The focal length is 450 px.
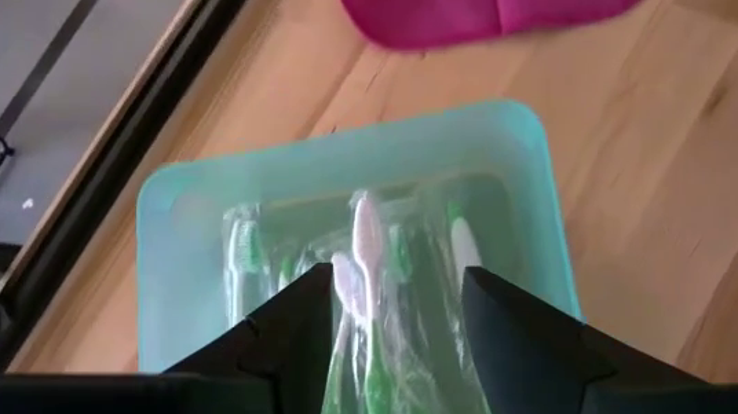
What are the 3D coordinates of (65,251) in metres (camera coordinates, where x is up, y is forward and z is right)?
(-0.029, 0.282, -0.197)

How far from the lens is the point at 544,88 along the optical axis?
0.250m

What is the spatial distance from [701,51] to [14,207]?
176.3 cm

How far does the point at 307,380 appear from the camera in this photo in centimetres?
7.6

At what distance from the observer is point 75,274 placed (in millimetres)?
286

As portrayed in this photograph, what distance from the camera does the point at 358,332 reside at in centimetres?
20.9

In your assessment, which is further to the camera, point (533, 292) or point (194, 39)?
point (194, 39)

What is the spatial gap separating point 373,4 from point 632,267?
0.204 metres

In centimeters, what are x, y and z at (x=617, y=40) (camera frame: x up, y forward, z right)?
(9.1, 24.7, 13.6)

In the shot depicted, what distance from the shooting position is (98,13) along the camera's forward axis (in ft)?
4.981

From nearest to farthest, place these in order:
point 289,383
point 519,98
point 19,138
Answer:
point 289,383 → point 519,98 → point 19,138

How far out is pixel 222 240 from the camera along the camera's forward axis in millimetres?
248

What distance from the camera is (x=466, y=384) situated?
223mm

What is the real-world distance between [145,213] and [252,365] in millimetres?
173

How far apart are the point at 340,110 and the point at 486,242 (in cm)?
11.7

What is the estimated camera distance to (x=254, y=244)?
0.244m

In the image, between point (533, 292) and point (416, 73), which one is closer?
point (533, 292)

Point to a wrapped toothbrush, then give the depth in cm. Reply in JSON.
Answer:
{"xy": [361, 245], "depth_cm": 20.5}
